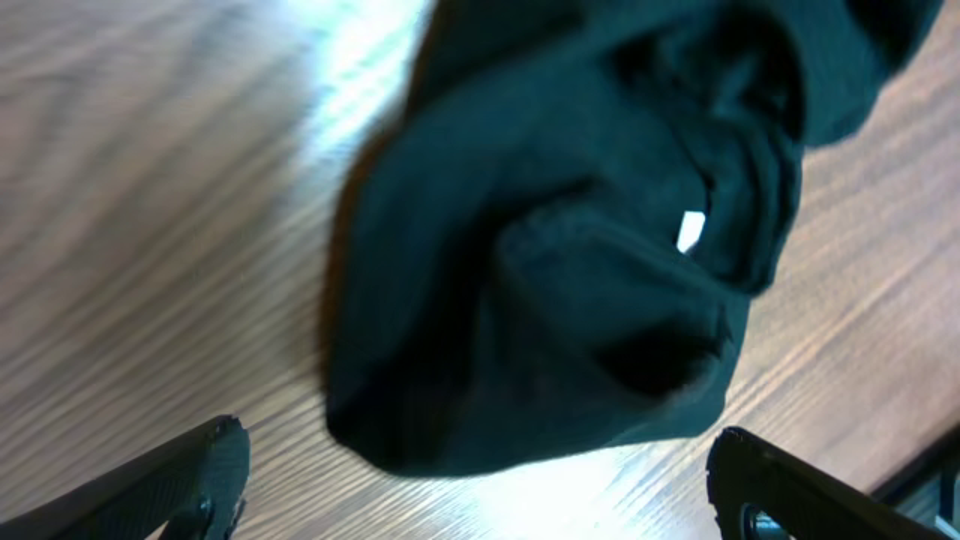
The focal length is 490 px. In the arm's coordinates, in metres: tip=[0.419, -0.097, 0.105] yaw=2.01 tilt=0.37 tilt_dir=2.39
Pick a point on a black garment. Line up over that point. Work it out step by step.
Black garment: at (521, 174)
Going straight down, the gripper lands at: (385, 270)
Gap right in the picture ≈ 0.059 m
Gap up in the picture ≈ 0.036 m
Picture right, in the arm's axes = (cos(yaw), sin(yaw)) = (cos(2.01), sin(2.01)) = (-0.425, 0.905)
Picture up, in the arm's axes = (-sin(yaw), cos(yaw)) = (-0.905, -0.425)
Move = gap right × picture right + gap up × picture up = 0.059 × (-0.425, 0.905) + 0.036 × (-0.905, -0.425) = (-0.058, 0.038) m
Target = tip + move = (0.419, -0.097) + (-0.058, 0.038) = (0.361, -0.059) m
Length of the move = √((-0.058)² + 0.038²) = 0.069 m
Already lined up (within 0.02 m)? 0.069 ≥ 0.02, so no
